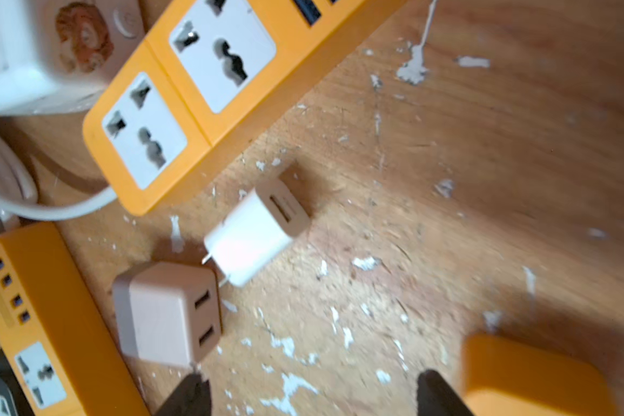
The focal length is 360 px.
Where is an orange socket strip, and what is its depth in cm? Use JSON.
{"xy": [252, 31], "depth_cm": 12.5}
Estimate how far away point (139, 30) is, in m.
0.172
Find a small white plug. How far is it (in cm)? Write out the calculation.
Pixel: (255, 230)
Endpoints: (219, 268), (292, 196)
Apparent size = sqrt((292 - 219)**2 + (268 - 196)**2) = 103 px
Physical size ~ 4.1 cm
Depth = focal length * physical size / apparent size = 360 * 4.1 / 103 = 14.3 cm
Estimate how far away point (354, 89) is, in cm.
14.5
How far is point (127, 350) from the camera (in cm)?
18.3
